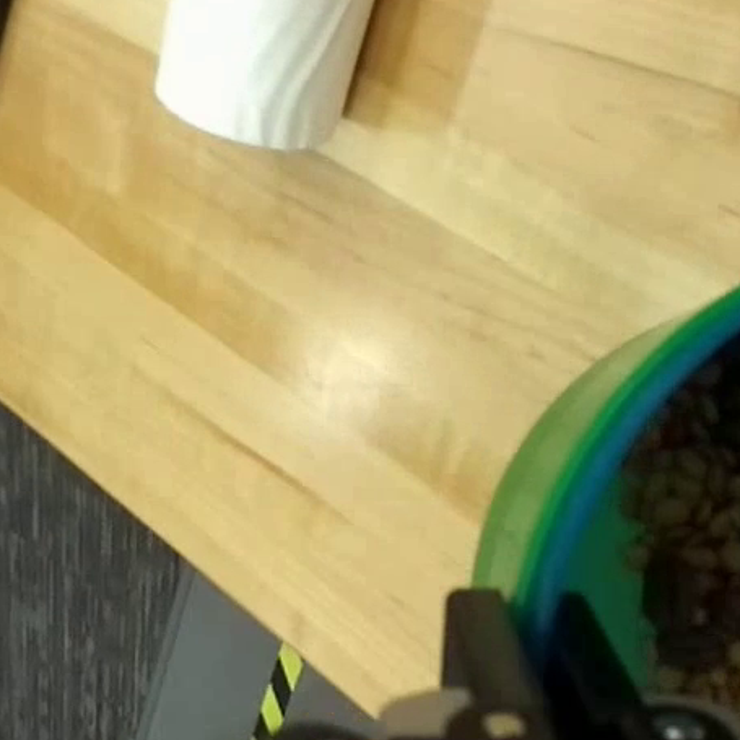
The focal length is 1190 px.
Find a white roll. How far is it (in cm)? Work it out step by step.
Location: (269, 12)
Opposite edges: (167, 23), (357, 59)
Size in the image = √((357 - 167)² + (59 - 23)²) = 193 px
Actual size ≈ 5.1 cm
Distance from the camera = focal length × actual size / size in the image = 1190 × 5.1 / 193 = 31.4 cm
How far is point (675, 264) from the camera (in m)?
0.297
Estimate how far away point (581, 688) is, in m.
0.142
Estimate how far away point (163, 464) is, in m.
0.453
